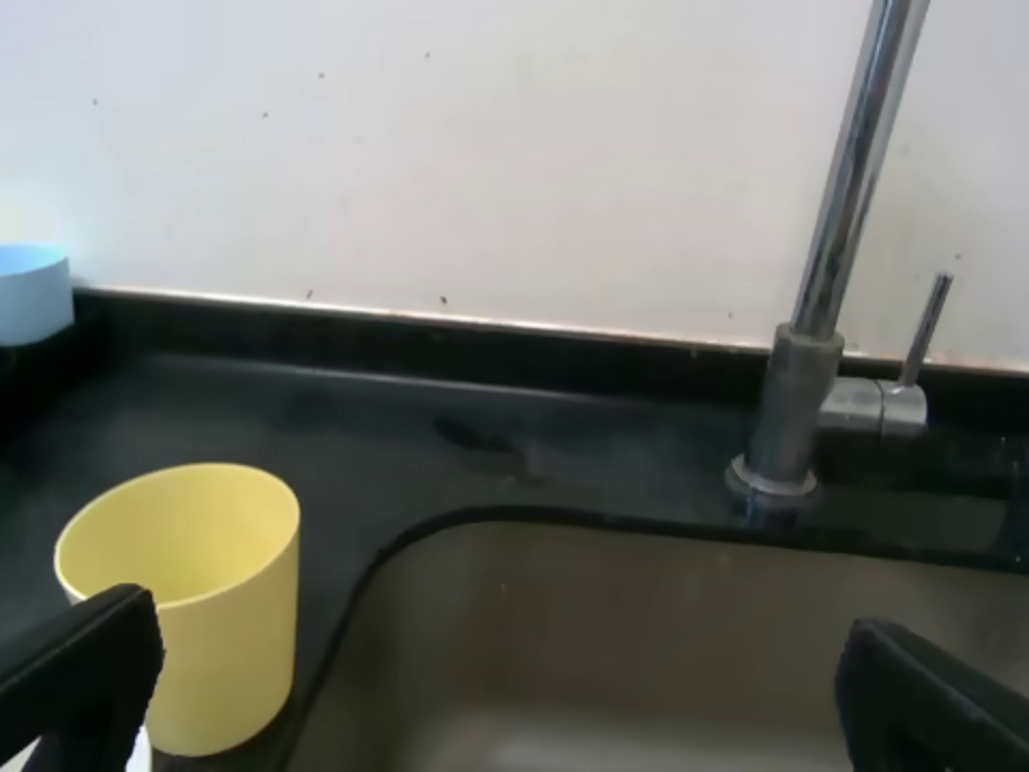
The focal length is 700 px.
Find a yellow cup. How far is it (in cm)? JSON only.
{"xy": [189, 532], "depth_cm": 27.9}
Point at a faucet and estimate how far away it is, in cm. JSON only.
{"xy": [813, 399], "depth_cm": 38.4}
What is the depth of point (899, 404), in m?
0.387
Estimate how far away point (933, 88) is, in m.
0.420
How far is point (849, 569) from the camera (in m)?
0.380
